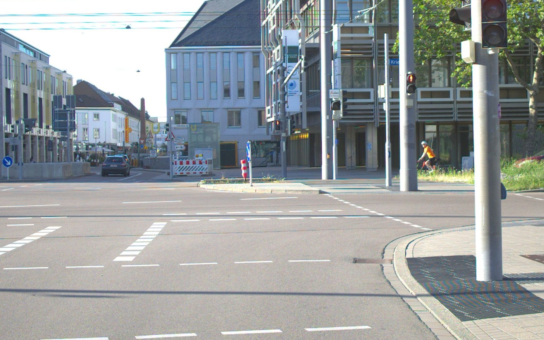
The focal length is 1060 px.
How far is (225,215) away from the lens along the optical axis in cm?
2188

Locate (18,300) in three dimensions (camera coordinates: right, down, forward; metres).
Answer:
(-2.44, 1.25, 10.27)

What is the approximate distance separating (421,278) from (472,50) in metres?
55.9

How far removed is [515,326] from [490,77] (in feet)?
200

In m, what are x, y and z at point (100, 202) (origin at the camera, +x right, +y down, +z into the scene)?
(-4.27, 0.80, 26.42)

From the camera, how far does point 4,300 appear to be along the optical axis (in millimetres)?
10231

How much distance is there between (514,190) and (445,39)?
29911 millimetres

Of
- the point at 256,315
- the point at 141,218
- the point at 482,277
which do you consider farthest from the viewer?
the point at 141,218

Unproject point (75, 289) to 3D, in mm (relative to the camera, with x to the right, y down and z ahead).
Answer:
(-2038, 1234, 11052)

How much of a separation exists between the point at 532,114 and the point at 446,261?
5612 centimetres

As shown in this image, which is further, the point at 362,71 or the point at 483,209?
the point at 362,71

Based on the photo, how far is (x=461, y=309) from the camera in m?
9.65

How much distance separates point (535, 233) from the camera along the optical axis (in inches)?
682

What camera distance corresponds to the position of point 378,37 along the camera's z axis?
219 ft

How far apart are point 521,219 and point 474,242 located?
5.42m

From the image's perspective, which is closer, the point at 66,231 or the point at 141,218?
the point at 66,231

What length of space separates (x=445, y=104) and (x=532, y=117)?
5.64 meters

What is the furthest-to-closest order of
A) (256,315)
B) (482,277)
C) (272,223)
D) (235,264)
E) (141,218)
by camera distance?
(141,218), (272,223), (235,264), (482,277), (256,315)

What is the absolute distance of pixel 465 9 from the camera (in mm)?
62237

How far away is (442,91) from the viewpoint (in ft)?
220

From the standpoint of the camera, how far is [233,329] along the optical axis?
8718 millimetres

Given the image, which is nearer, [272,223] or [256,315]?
[256,315]

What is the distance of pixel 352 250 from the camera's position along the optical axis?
584 inches
